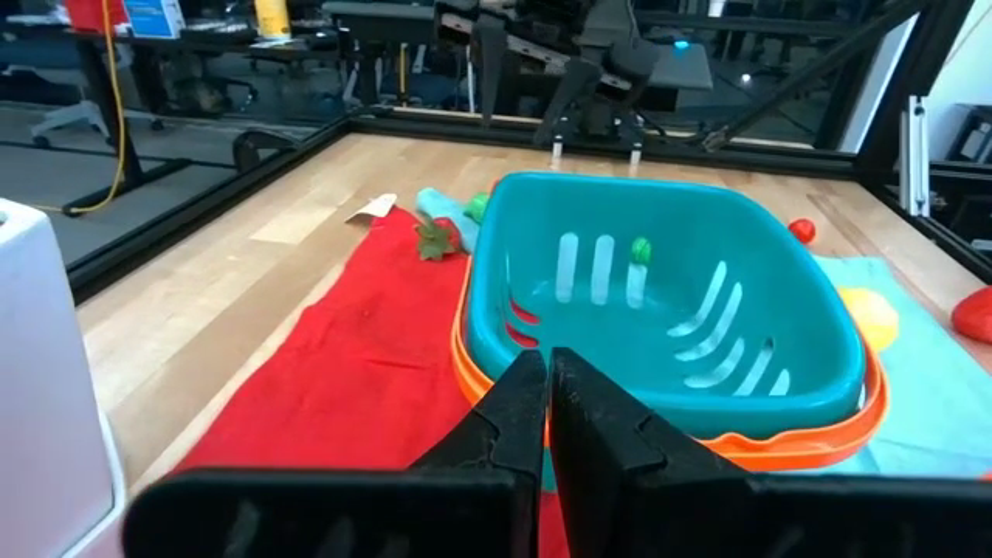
By how much should the gripper move forward to bring its tips level with the red cloth @ x=349, y=403 in cm? Roughly is fine. Digits only.
=> 14
What's the distance between the gripper's fingertips and the small teal plastic basket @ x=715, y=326 in cm? Roughly is fine. Digits only.
=> 25
lateral offset of the red cloth @ x=349, y=403 from the gripper fingers in cm? Roughly is fine.
=> 9 to the left
